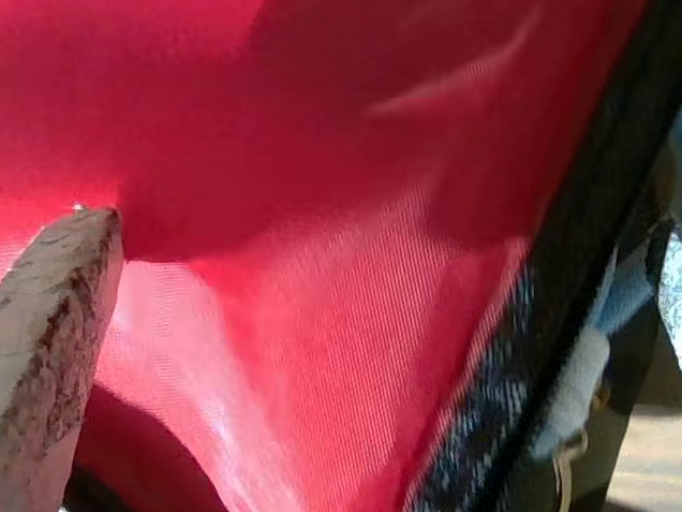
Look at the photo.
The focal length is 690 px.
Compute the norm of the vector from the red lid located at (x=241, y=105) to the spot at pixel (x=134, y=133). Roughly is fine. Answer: 3 centimetres
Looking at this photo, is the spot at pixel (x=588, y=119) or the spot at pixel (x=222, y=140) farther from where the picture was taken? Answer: the spot at pixel (x=222, y=140)
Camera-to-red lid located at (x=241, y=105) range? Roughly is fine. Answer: 14 centimetres
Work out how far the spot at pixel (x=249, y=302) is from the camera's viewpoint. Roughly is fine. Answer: 13 centimetres
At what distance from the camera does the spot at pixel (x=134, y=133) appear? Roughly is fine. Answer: 15 centimetres
